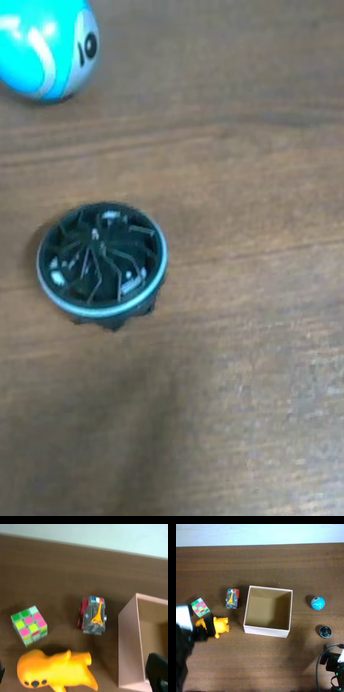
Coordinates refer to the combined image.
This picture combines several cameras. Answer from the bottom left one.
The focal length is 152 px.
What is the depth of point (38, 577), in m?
0.45
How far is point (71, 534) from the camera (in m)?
0.55
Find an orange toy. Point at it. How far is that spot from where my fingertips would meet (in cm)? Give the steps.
Where the fingertips would meet: at (74, 662), depth ≈ 9.5 cm
Orange toy: at (54, 669), depth ≈ 26.7 cm
Ahead = object depth - fingertip depth = 26.7 - 9.5 = 17.2 cm
Right of the fingertips ≈ -3.7 cm
Down from the fingertips ≈ 7.4 cm
Distance = √(ahead² + right² + down²) = √(17.2² + (-3.7)² + 7.4²) = 19.1 cm
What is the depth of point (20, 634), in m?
0.30
